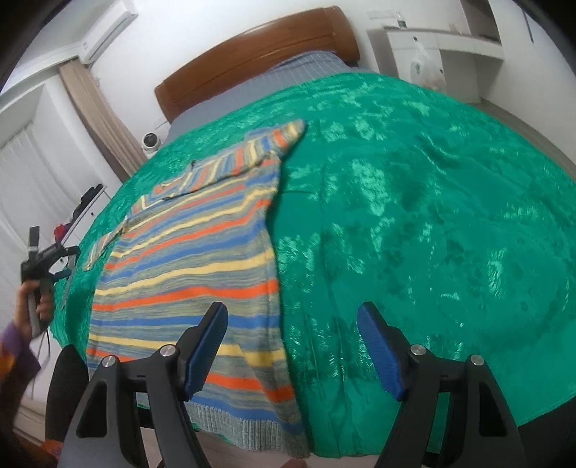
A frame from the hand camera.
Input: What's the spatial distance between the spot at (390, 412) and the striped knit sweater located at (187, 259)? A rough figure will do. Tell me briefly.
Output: 9 inches or so.
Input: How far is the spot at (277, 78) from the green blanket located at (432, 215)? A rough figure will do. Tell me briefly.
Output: Roughly 60 inches.
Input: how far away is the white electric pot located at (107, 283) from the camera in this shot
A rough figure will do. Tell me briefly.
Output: This photo doesn't show any white electric pot.
